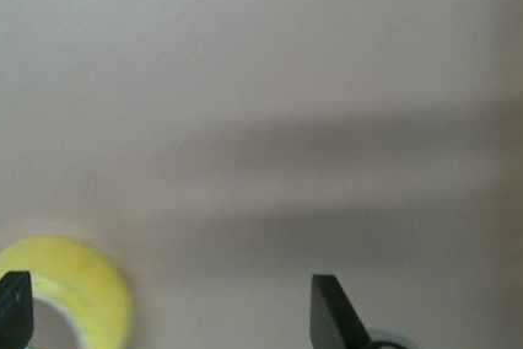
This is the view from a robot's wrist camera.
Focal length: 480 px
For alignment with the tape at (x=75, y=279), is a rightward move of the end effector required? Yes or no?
No
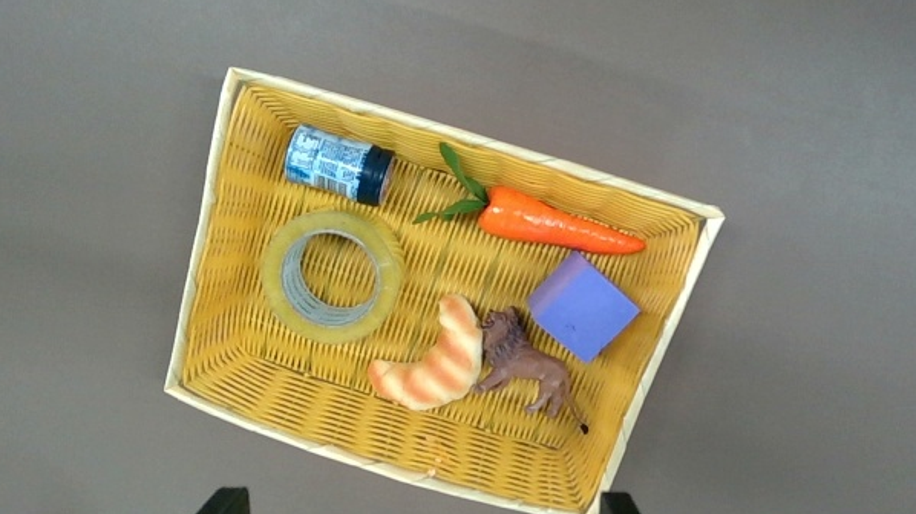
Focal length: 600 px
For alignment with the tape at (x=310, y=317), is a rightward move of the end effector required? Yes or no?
No
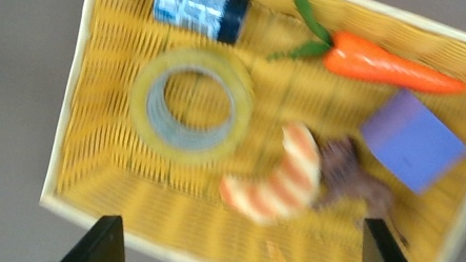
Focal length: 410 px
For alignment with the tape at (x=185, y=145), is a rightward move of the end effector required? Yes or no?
No
